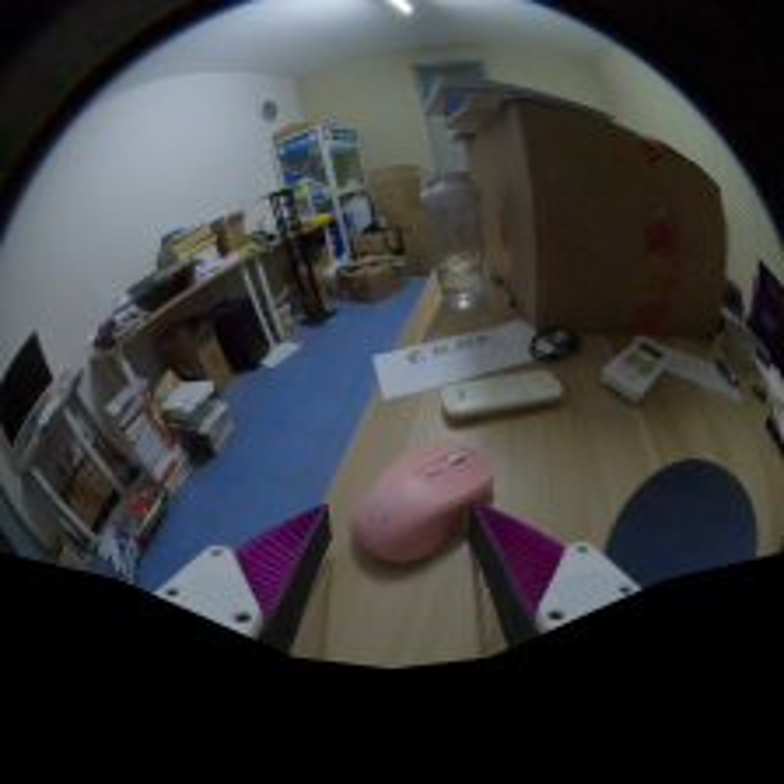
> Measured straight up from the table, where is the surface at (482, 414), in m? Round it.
0.00
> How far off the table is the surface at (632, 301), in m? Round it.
0.05
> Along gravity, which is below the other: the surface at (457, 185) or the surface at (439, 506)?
surface at (439, 506)
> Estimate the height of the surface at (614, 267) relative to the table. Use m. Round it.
0.10
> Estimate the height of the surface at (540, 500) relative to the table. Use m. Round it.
0.00
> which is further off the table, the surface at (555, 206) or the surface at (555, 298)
surface at (555, 206)
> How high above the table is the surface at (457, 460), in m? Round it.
0.04
